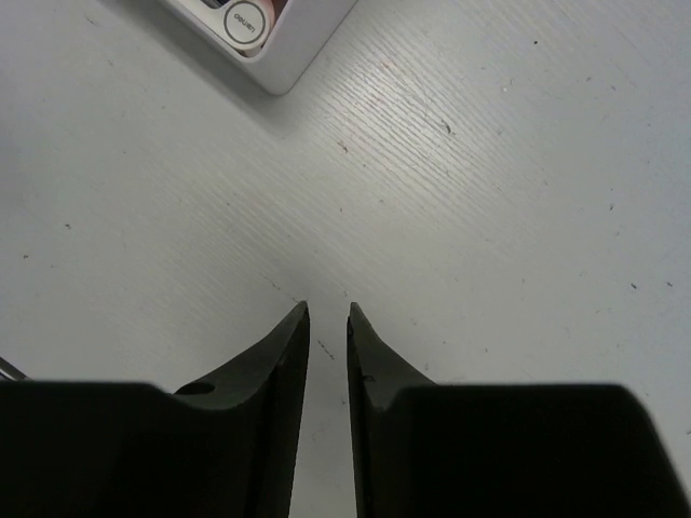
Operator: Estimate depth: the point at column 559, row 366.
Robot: 268 millimetres
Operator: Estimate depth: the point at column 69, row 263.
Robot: 263 millimetres
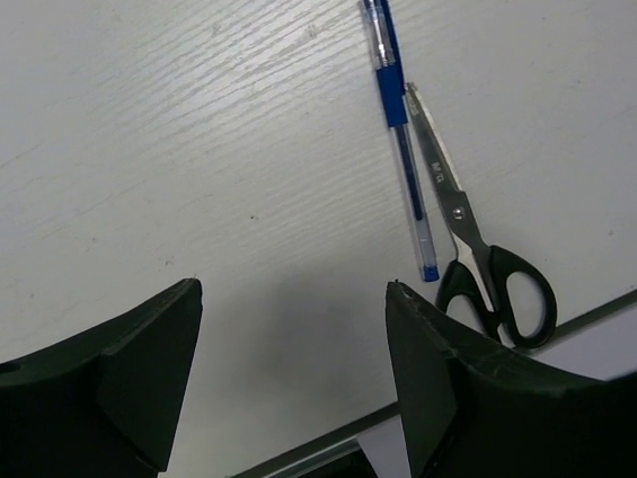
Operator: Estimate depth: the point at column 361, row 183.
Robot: 233 millimetres
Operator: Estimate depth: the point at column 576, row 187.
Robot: 236 millimetres
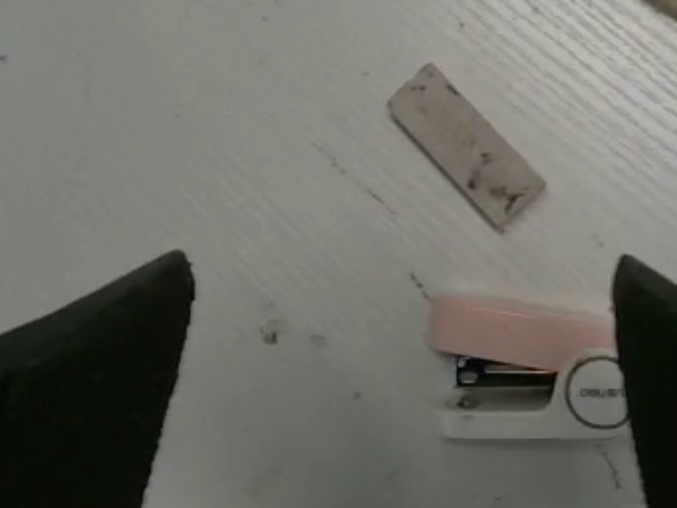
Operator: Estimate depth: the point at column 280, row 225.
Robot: 269 millimetres
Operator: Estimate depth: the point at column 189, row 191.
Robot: 277 millimetres
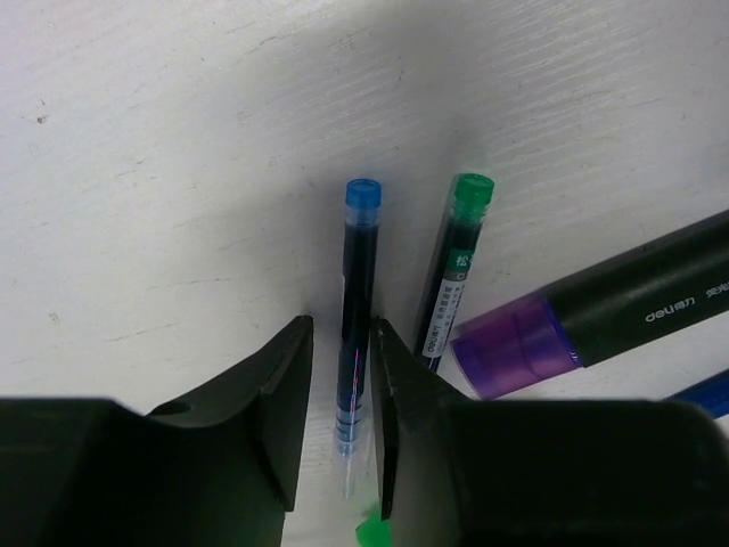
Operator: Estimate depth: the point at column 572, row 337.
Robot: 126 millimetres
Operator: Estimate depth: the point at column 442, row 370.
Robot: 158 millimetres
